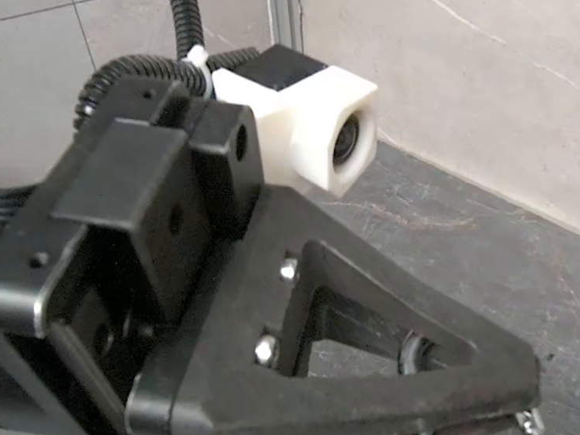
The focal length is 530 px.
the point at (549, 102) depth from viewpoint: 56.0 cm
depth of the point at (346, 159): 20.0 cm
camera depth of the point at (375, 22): 72.9 cm
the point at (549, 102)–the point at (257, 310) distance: 54.8 cm
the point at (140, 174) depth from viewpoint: 10.5 cm
